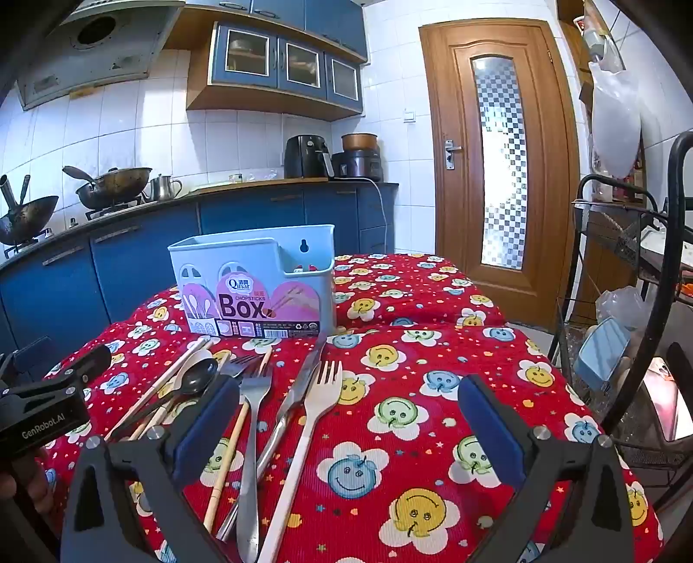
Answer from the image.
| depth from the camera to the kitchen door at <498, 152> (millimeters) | 1102 |
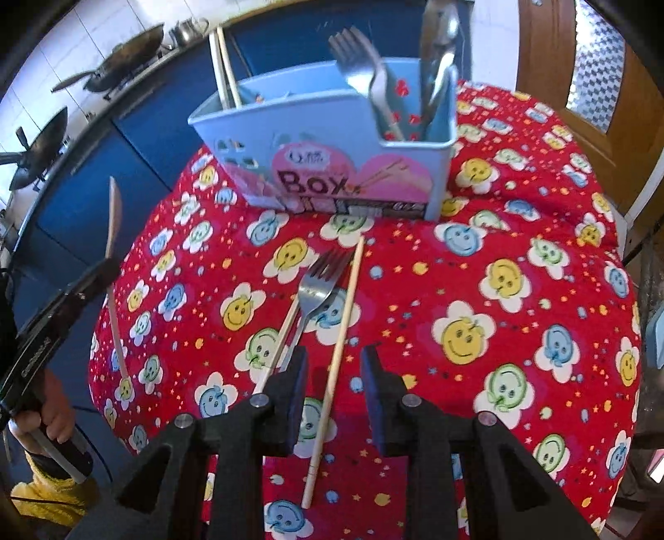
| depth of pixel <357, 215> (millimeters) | 201 |
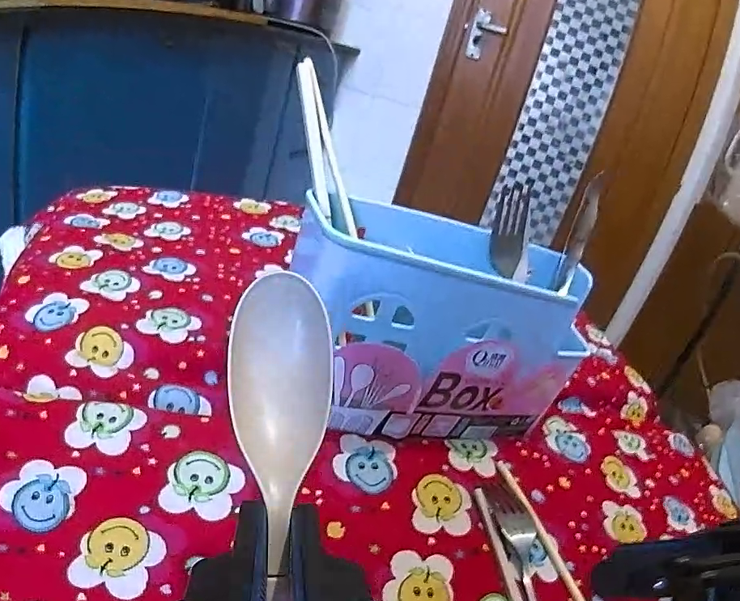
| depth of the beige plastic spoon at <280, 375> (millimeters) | 127 |
